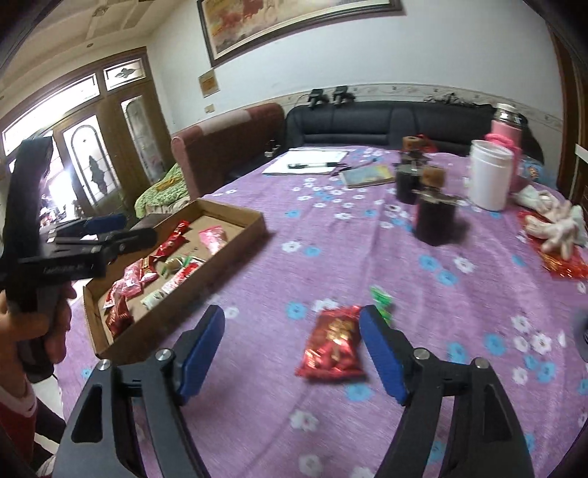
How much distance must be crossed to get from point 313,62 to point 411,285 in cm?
184.1

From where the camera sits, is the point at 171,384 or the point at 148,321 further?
the point at 148,321

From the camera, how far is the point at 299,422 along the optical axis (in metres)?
0.136

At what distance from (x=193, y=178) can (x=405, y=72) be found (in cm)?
158.8

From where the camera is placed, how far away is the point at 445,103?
3.168 feet

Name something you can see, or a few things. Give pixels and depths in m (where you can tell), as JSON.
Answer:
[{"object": "pink flask", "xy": [507, 129]}, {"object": "notebook", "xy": [367, 176], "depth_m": 0.434}, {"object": "white tub", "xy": [490, 178]}, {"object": "small green-wrapped candy", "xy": [380, 296], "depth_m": 0.198}, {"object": "pen", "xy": [307, 165], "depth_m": 0.553}, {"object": "shallow cardboard box", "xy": [235, 235]}]

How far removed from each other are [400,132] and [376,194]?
1.054 metres

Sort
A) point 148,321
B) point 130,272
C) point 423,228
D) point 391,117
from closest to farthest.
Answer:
point 148,321, point 423,228, point 130,272, point 391,117

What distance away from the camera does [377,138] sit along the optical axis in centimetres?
121.3

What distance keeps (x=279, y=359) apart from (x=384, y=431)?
0.112m

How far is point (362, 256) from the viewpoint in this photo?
0.264 meters

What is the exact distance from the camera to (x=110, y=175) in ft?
7.096

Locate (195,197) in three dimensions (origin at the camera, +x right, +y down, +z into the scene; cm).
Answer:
(-66.4, -34.2, 141.8)

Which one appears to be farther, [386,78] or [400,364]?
[386,78]

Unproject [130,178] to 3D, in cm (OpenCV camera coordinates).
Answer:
(-224.9, -96.1, 242.1)

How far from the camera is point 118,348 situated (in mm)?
180

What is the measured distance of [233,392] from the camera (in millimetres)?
164

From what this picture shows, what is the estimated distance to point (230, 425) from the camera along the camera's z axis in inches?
5.44
